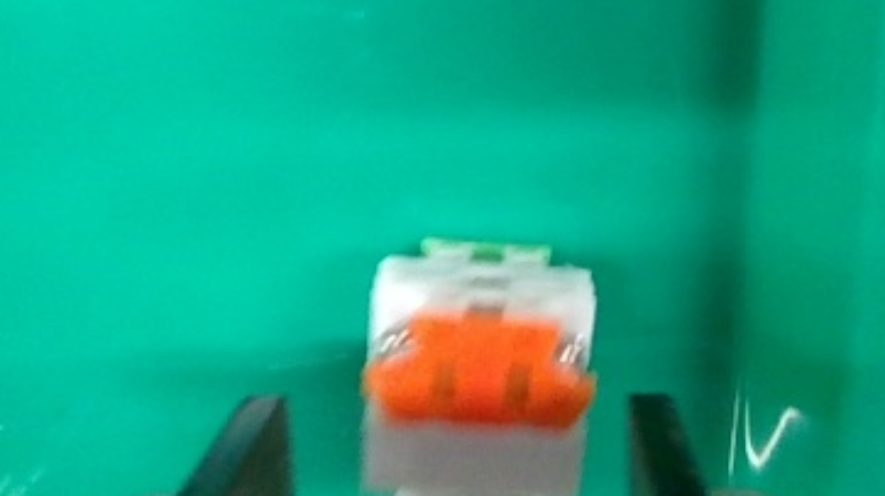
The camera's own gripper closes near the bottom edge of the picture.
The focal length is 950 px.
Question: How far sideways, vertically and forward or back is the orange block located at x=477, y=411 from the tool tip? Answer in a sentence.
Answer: The three-part move needed to put the fingertips on the orange block located at x=477, y=411 is 0.4 cm right, 1.7 cm up and 1.0 cm back.

